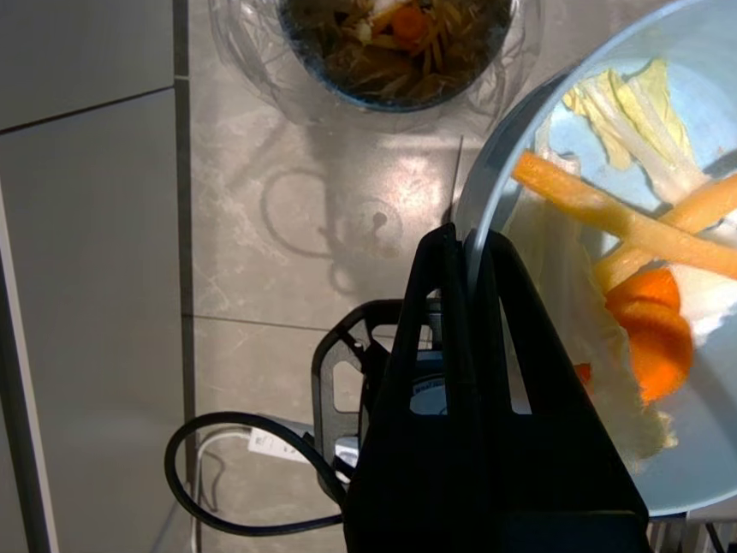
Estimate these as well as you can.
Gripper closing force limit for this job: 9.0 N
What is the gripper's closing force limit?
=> The gripper's closing force limit is 9.0 N.
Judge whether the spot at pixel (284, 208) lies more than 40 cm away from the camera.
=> yes
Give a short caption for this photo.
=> Gripper holding a bowl of food scraps
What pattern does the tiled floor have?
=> The floor tiles have a mottled, marble-like pattern.
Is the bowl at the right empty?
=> No, it has pieces of vegetable in it.
